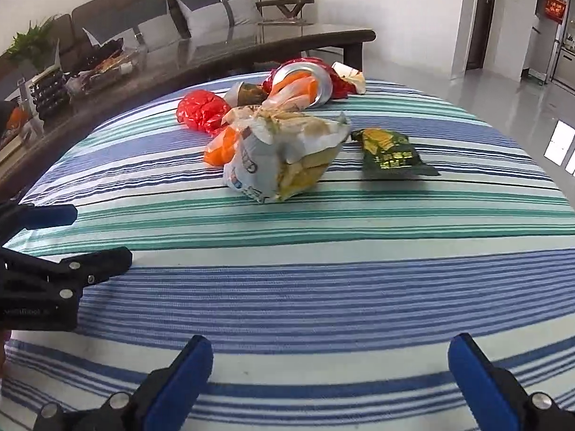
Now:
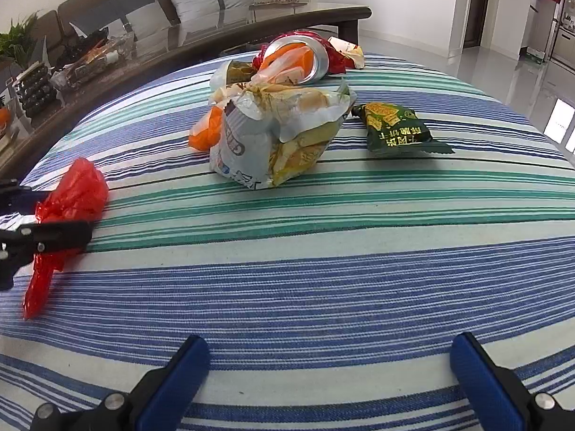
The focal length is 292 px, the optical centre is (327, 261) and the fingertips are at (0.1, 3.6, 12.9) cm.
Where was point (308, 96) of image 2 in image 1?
[312, 124]
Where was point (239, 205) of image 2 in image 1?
[249, 216]
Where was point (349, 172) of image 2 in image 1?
[346, 191]
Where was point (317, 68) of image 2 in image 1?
[322, 94]
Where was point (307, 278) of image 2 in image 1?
[306, 280]
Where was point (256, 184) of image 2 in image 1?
[265, 199]
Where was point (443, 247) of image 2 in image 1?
[427, 257]
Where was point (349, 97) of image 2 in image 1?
[347, 126]
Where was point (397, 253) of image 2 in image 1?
[386, 262]
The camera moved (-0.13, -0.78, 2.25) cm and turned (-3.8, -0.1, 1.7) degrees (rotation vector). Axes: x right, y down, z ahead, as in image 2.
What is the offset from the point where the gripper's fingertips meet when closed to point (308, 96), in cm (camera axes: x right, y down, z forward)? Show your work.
Same point in image 1: (312, 124)
Lens distortion: too large to triangulate
Depth by eye ≈ 12.7 cm
Right of the camera ≈ -0.9 cm
Down from the camera ≈ -8.1 cm
From the fingertips = (right, down, depth) − fingertips = (-0.9, -8.1, 12.7) − (0.1, 3.6, 12.9) = (-1.0, -11.7, -0.2) cm
Would the fingertips close on that exact spot? no
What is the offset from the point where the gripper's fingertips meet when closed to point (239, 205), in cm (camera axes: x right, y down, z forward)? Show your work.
Same point in image 1: (249, 216)
Lens distortion: small
Without the rotation = (249, 216) rotated by (3.8, 0.1, -1.7) degrees = (247, 198)
Shift in x = 247 − 239 = 8 px, too small to triangulate
Depth by eye ≈ 15.9 cm
Right of the camera ≈ -5.0 cm
Down from the camera ≈ -3.2 cm
From the fingertips = (right, down, depth) − fingertips = (-5.0, -3.2, 15.9) − (0.1, 3.6, 12.9) = (-5.1, -6.8, 3.0) cm
Would the fingertips close on that exact spot? no
